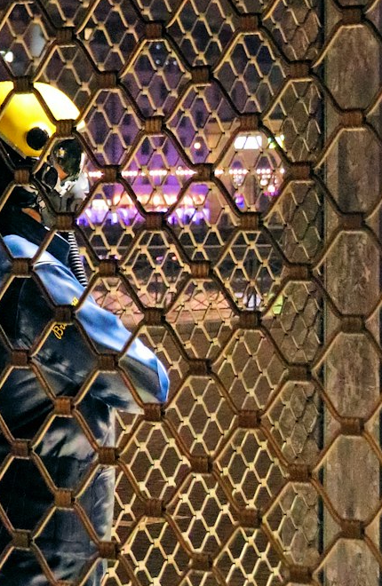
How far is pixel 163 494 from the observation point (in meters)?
4.41

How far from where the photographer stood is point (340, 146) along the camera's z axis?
430 cm

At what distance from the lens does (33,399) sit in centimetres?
225

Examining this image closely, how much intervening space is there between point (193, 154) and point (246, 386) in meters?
0.76

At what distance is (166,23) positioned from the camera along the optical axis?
1.49m

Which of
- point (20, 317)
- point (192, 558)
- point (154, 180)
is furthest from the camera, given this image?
point (154, 180)

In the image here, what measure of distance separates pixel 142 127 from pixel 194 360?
261mm

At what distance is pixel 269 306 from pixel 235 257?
3.09 meters

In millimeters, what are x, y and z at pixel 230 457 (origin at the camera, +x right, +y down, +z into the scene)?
(120, 497, 4032)

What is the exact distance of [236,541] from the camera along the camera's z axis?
4.49 metres

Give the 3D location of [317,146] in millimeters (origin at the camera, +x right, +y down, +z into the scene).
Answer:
(411, -476, 4447)

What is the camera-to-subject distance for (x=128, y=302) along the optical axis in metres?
4.22

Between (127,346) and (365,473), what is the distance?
291 cm

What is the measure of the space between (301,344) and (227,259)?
37 cm

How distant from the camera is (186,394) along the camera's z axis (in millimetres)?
4555

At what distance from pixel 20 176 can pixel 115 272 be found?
0.16m

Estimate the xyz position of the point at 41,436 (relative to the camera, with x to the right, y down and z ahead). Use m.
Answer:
(-0.17, 0.17, 1.54)

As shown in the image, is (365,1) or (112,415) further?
(365,1)

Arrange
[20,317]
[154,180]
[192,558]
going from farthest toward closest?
1. [154,180]
2. [20,317]
3. [192,558]

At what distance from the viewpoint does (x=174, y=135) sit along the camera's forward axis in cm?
140

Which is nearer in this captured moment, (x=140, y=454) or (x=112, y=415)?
(x=112, y=415)

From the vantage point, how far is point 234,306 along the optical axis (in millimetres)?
1510
